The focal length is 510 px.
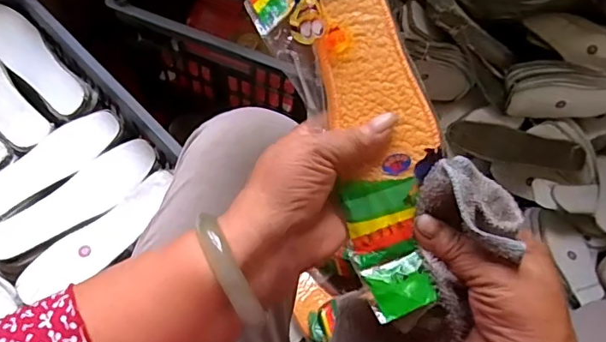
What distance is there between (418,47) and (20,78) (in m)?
0.600

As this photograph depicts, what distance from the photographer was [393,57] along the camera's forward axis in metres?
0.333

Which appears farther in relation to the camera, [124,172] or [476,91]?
[476,91]

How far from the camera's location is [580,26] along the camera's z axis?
0.978 m

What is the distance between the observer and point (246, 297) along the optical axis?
0.288 meters

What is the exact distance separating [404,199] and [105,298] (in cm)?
18.7

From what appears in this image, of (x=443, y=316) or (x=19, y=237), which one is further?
(x=19, y=237)

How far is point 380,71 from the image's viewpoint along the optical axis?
332 mm

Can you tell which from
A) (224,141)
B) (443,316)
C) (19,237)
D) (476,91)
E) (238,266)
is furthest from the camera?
(476,91)

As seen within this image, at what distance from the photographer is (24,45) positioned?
2.384 feet

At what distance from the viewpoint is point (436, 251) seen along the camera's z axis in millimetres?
314

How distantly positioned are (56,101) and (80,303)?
1.656ft

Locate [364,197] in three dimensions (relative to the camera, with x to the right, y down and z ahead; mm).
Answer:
(37, 17, 322)

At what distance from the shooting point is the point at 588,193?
34.99 inches

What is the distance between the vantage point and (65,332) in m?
0.270

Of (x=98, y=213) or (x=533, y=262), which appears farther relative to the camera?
(x=98, y=213)

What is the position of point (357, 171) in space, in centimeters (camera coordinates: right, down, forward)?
(3.3, 0.1, 32.4)

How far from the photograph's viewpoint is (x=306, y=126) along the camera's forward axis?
13.34 inches

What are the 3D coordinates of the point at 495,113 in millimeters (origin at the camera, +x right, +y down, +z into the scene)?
(334, -100, 935)

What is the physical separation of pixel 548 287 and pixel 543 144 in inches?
26.23

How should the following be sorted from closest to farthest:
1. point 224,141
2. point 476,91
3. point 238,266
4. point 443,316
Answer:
point 238,266
point 443,316
point 224,141
point 476,91

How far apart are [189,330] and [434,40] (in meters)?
0.710

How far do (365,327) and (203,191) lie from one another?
0.164 metres
